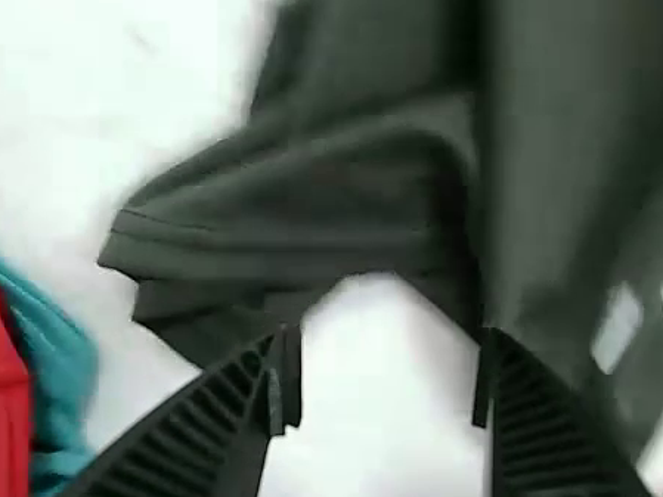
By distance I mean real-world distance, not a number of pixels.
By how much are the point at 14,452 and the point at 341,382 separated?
0.107m

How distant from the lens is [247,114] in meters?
0.212

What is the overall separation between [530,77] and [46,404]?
0.640 feet

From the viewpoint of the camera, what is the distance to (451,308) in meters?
0.217

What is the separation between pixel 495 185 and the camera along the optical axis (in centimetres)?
20.0

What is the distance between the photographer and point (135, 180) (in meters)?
0.222

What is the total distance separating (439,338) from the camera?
0.723 ft

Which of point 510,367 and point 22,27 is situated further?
point 22,27

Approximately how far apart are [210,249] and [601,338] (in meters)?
0.128

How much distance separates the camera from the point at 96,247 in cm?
23.0

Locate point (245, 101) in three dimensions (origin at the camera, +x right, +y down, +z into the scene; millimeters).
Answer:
(-27, -46, 210)

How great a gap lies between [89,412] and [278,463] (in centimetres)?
7.3

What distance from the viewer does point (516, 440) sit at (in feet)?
0.318

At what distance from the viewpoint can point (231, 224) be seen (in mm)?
220

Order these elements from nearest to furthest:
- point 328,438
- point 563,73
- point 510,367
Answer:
point 510,367 < point 563,73 < point 328,438

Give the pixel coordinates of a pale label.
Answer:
[617,322]

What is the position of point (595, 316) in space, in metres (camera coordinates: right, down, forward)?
(0.082, 0.021, 0.206)

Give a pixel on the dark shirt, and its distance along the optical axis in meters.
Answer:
(513, 154), 0.198 meters

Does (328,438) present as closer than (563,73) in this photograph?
No
